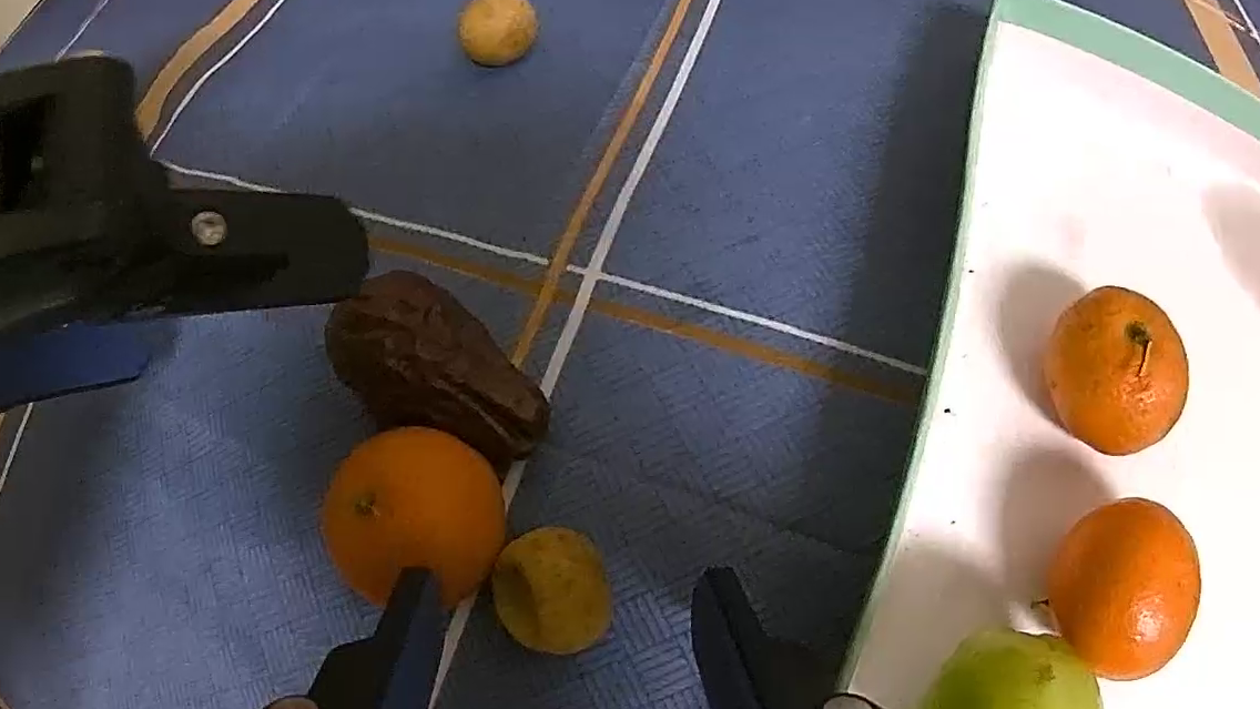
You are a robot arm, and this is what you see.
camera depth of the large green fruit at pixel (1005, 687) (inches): 3
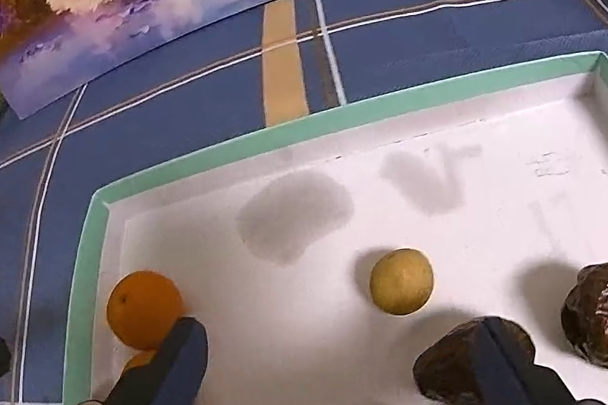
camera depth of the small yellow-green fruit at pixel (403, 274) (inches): 7
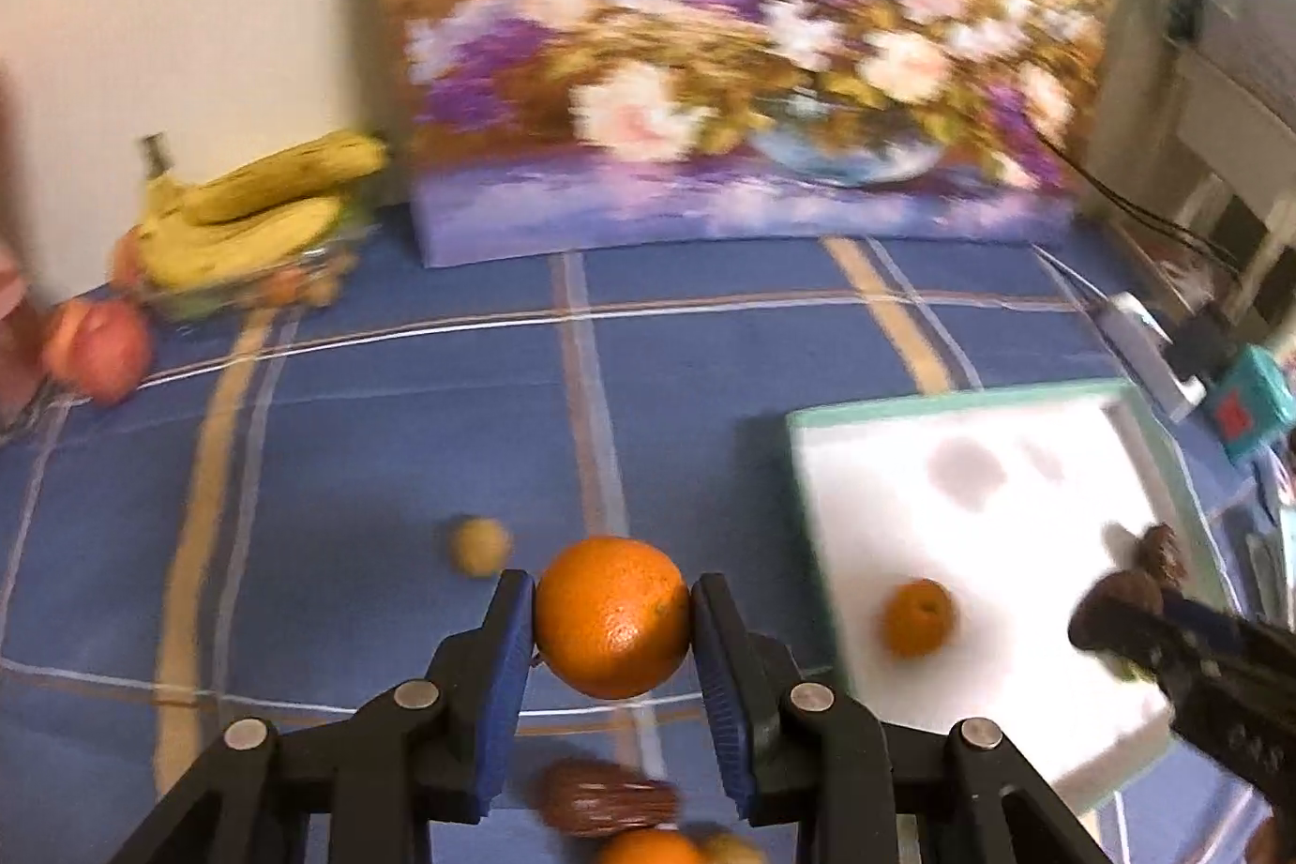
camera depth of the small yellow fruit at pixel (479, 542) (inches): 10
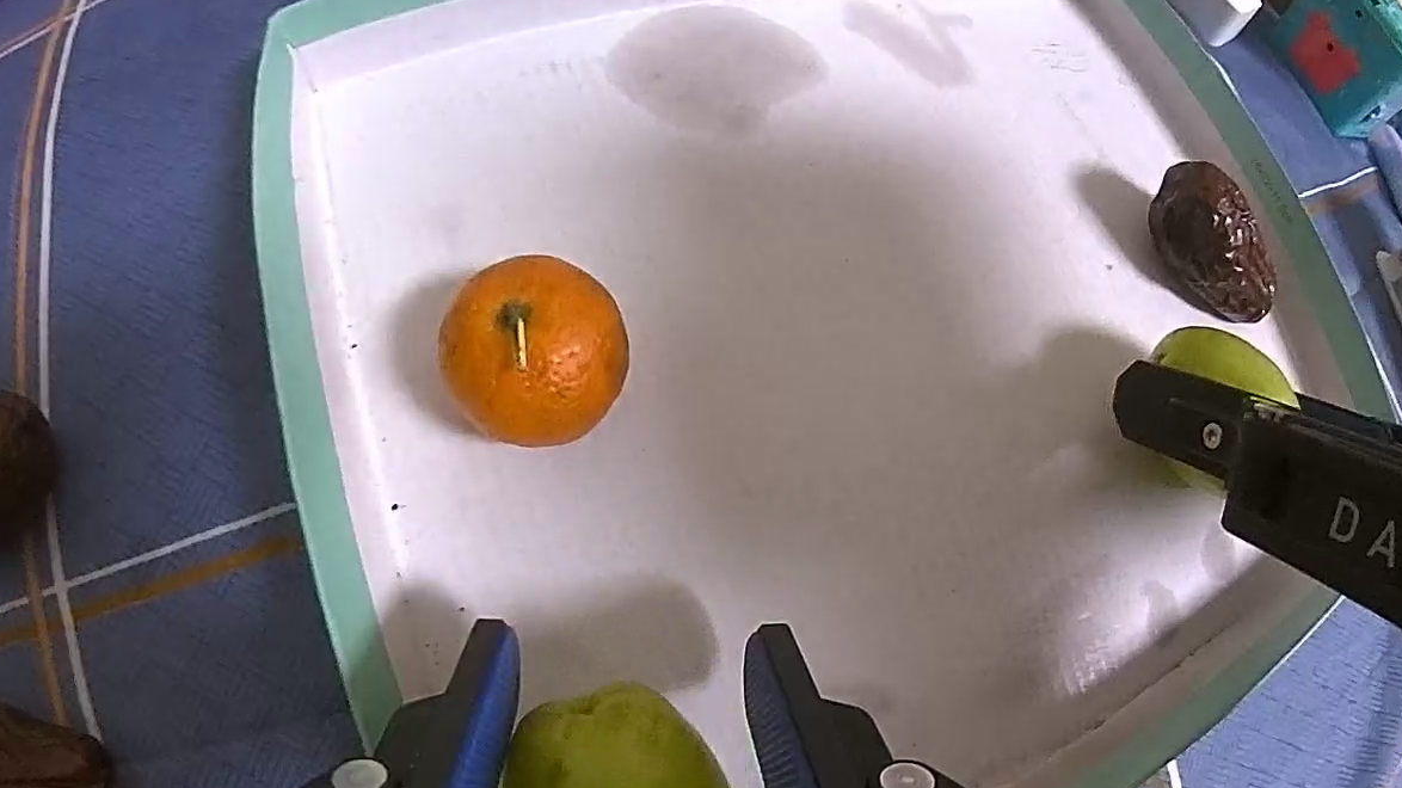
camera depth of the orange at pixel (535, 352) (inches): 5
